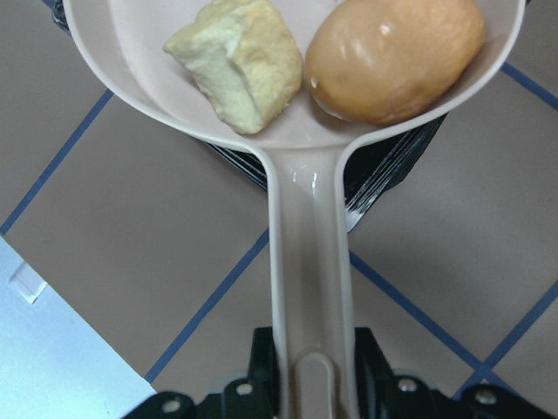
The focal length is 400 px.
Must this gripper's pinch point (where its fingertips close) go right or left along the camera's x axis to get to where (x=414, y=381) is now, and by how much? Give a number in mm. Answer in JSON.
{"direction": "right", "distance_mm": 25}

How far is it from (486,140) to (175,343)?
368 millimetres

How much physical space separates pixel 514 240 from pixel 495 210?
32 millimetres

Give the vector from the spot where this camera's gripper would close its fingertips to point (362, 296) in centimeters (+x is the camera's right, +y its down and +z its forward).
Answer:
(6.6, 2.5, 23.3)

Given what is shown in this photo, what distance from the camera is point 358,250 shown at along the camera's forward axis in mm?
396

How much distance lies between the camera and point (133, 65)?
203mm

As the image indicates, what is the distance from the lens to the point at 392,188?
1.296 ft

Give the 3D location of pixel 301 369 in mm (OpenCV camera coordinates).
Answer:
(7, 54, 137)

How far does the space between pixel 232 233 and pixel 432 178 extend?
0.671 feet

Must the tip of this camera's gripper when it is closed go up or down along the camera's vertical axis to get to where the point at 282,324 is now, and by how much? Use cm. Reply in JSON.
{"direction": "up", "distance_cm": 1.9}

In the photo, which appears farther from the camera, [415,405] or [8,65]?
[8,65]

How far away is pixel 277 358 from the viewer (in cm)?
13.5

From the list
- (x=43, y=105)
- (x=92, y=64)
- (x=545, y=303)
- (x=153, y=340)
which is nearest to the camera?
(x=92, y=64)

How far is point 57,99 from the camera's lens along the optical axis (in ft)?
1.490

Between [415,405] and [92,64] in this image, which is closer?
[415,405]

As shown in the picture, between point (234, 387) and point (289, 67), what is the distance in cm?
15.5

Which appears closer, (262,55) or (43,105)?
(262,55)

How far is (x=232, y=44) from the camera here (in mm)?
198

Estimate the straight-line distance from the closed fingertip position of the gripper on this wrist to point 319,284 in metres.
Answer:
0.035

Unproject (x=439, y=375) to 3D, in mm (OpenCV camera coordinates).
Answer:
(149, 154, 379)

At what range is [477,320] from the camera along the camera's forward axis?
1.235 ft

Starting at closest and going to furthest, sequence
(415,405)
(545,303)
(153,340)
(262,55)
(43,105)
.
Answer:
(415,405) < (262,55) < (545,303) < (153,340) < (43,105)

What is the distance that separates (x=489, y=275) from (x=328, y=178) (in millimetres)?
295

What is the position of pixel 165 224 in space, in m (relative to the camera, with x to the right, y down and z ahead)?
(-0.123, 0.014, 0.427)

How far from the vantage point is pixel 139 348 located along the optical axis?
42.3 centimetres

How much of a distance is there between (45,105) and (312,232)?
17.04 inches

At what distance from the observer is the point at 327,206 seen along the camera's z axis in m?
0.150
